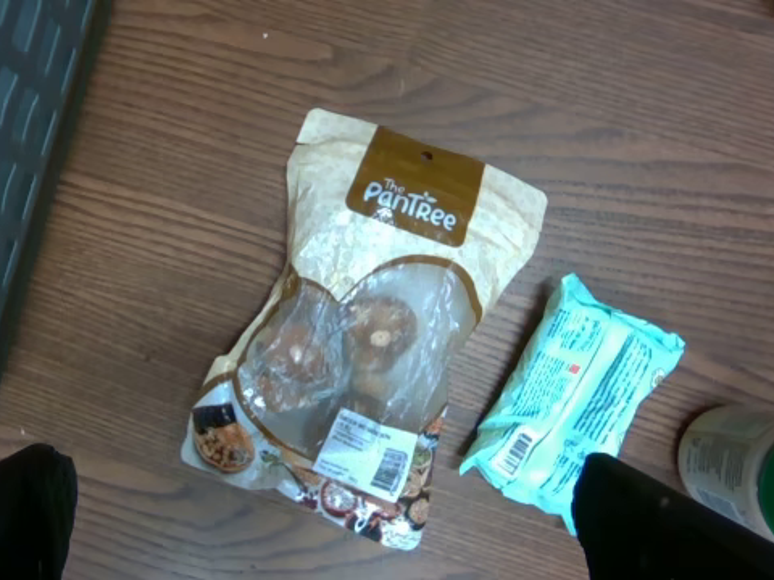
Question: When pixel columns are numbered from the left, which object has the smaller column index, the green packet at <599, 356> or the white sticker at <366, 453>?
Answer: the white sticker

Question: Would turning the camera right swing it toward or away from the green packet at <599, 356>?
Answer: toward

